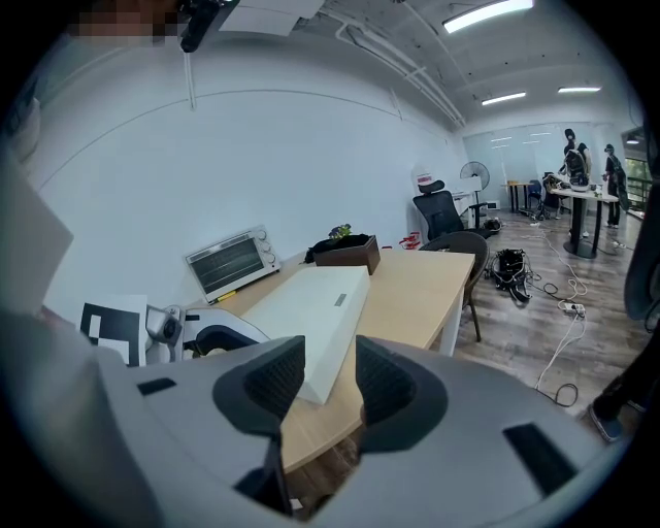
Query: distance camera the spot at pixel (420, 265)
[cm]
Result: approx. 42.1 cm
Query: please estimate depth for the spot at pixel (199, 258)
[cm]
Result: approx. 57.5 cm
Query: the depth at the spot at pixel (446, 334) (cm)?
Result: approx. 45.7 cm
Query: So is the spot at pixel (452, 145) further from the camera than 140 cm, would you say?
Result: yes
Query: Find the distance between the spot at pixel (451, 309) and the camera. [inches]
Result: approx. 9.7 in
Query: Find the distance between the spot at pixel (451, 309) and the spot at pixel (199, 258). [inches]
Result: approx. 34.7 in
